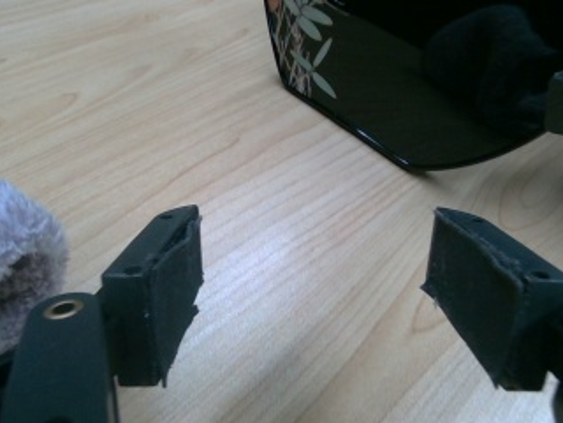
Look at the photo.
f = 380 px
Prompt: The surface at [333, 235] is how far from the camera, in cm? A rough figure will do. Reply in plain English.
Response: The estimated depth of the surface at [333, 235] from the camera is 17 cm.

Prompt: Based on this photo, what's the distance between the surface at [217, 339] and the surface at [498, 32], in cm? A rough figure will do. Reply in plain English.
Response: The 3D distance between the surface at [217, 339] and the surface at [498, 32] comes to 16 cm.

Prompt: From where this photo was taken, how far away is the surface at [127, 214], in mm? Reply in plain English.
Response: Seen from the camera, the surface at [127, 214] lies at a depth of 171 mm.

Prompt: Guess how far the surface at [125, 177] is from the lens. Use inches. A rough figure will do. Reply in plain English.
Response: From the lens, the surface at [125, 177] is about 7 in away.

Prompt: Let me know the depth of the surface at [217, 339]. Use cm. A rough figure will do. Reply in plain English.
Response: The camera is separated from the surface at [217, 339] by 14 cm.

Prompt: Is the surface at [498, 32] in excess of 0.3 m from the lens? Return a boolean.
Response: false

